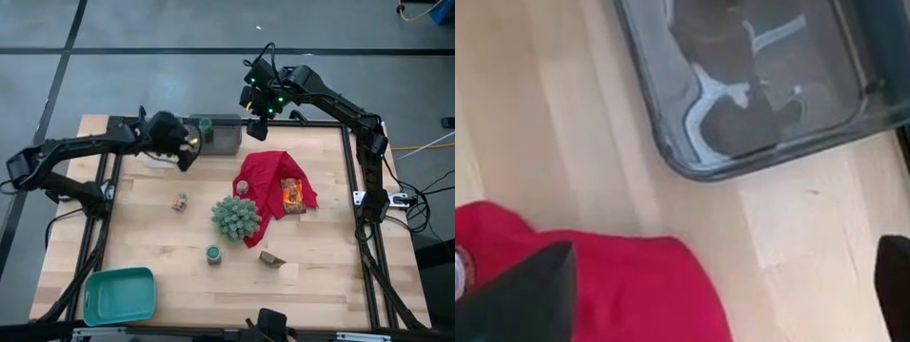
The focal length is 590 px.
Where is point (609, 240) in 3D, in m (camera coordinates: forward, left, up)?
(0.308, 0.038, -0.036)

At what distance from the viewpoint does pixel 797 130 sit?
1.162 ft

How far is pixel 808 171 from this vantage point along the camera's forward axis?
1.163 feet

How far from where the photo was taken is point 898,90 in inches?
11.44

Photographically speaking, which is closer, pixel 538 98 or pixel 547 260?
pixel 547 260

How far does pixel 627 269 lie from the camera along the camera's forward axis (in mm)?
307

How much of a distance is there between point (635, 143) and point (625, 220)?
1.80 inches

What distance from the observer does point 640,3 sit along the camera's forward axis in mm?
359

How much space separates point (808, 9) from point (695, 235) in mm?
153

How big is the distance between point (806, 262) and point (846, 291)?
29 mm

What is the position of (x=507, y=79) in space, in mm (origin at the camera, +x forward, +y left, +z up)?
(351, 105, 55)

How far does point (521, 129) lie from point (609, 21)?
0.275 ft

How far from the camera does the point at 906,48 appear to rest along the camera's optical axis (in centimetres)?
28.8

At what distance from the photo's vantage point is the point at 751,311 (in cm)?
34.5

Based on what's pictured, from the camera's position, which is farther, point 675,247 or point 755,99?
point 755,99

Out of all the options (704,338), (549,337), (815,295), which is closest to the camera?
(549,337)

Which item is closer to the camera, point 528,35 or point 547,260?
point 547,260

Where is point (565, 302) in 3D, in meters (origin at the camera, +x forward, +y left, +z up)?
(0.103, 0.021, -0.023)

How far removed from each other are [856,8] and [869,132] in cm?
10.6

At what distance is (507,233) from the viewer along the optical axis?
324 mm

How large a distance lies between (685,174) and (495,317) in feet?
0.831

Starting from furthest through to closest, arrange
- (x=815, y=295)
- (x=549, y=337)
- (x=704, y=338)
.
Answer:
(x=815, y=295) → (x=704, y=338) → (x=549, y=337)

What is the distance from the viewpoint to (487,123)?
0.348 meters
